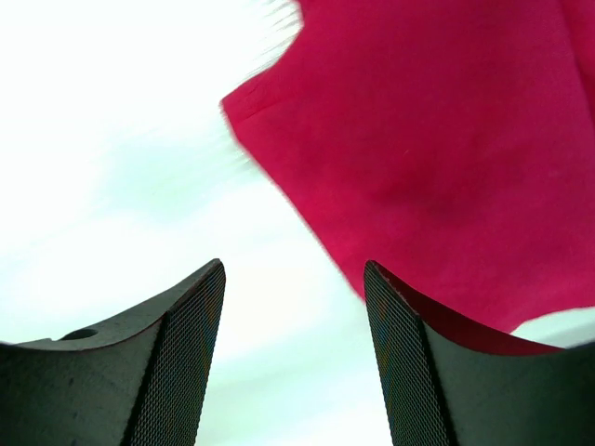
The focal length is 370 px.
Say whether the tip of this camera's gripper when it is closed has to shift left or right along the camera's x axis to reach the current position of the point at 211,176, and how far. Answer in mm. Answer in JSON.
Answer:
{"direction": "left", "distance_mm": 44}

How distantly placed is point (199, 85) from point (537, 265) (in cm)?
20.0

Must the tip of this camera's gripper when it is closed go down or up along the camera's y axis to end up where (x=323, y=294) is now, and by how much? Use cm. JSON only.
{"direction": "down", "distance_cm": 2.8}

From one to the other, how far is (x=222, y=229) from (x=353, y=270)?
8.1 centimetres

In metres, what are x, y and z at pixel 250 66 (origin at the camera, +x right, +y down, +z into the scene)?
(-0.022, -0.072, 0.167)

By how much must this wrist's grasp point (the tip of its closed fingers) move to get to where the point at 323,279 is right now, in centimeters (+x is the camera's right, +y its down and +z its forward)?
(1.8, 1.7, 7.8)

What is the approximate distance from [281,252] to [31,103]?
15.2 cm

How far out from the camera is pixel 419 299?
0.101m

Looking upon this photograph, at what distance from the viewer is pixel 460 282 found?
8.17 inches

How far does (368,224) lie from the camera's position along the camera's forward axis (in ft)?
0.656

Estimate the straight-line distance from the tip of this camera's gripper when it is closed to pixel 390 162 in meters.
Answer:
0.074

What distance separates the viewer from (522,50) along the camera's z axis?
149 mm

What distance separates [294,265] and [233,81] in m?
0.110

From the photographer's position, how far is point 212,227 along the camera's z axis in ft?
0.700

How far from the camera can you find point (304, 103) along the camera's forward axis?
166 millimetres

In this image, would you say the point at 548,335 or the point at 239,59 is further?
the point at 548,335

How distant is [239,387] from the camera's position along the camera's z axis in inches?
11.42

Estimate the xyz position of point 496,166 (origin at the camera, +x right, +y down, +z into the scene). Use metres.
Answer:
(0.096, -0.027, 0.176)

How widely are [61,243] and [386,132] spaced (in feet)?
0.675

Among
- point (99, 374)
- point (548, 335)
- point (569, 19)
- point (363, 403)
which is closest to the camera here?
point (99, 374)

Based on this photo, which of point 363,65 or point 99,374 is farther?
point 363,65

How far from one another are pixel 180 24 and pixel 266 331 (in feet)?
0.627

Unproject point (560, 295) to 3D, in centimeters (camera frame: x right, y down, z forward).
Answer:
(15.0, 4.2, 20.7)

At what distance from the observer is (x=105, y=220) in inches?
8.50

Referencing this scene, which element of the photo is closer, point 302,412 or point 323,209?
point 323,209

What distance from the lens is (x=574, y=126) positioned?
160mm

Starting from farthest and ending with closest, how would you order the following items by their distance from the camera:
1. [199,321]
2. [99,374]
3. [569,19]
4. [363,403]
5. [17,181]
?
[363,403] → [17,181] → [569,19] → [199,321] → [99,374]
